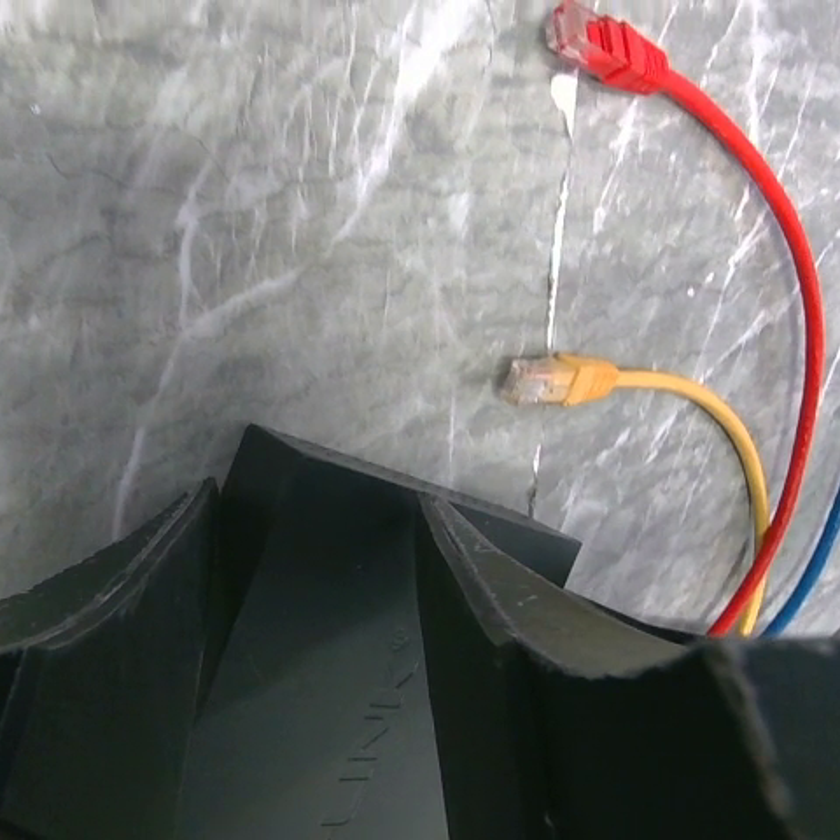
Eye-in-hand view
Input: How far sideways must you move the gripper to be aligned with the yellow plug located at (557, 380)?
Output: 6.4 cm to the right
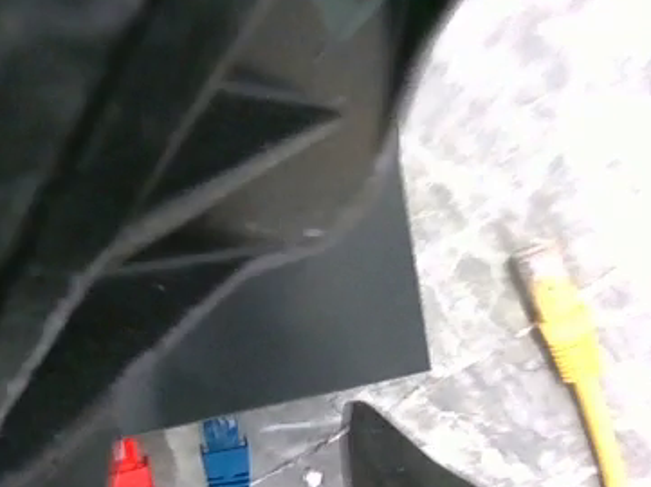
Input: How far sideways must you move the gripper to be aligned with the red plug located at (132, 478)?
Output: 2.7 cm to the left
